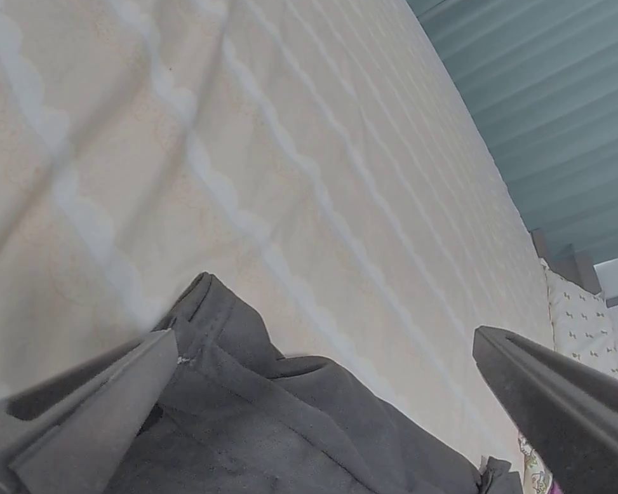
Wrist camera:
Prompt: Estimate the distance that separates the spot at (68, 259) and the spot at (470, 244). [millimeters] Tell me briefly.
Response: roughly 571 mm

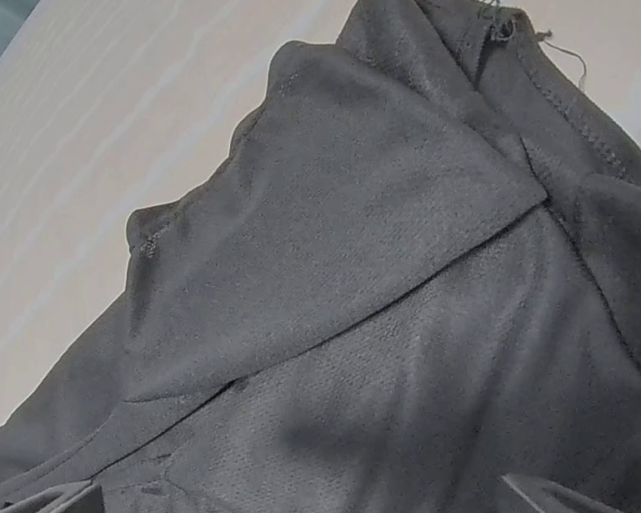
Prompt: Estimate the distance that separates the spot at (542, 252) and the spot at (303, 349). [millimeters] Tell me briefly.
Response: roughly 74 mm

